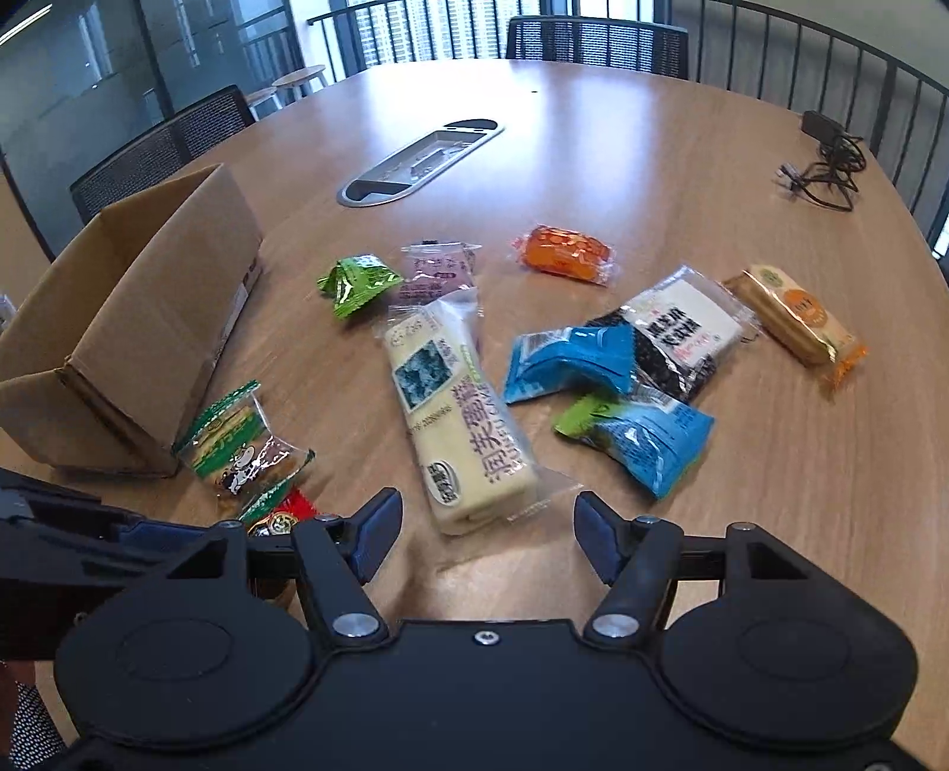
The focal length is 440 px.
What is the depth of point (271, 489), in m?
0.182
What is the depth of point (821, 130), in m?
0.467
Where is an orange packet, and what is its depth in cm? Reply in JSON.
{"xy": [564, 252], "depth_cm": 26.7}
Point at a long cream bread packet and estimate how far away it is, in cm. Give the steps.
Position in the image: (457, 416)
Endpoints: (408, 430), (500, 400)
Apparent size = √((500 - 408)² + (430 - 400)²) = 97 px
Physical size ≈ 4.2 cm
Depth = focal length × physical size / apparent size = 440 × 4.2 / 97 = 19.1 cm
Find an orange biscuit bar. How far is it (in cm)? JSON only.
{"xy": [795, 315], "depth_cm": 21.2}
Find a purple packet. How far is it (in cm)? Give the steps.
Position in the image: (436, 276)
Endpoints: (404, 273), (473, 275)
Apparent size = √((473 - 404)² + (275 - 273)²) = 69 px
Physical size ≈ 4.3 cm
Depth = focal length × physical size / apparent size = 440 × 4.3 / 69 = 27.4 cm
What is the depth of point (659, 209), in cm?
33.2
